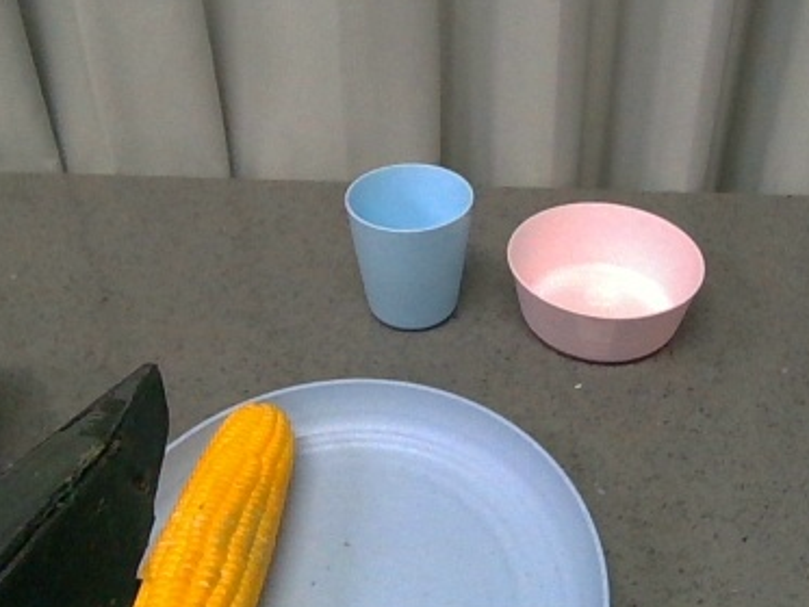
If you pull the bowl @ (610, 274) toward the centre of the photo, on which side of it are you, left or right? left
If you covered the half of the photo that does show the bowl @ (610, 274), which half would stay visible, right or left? left
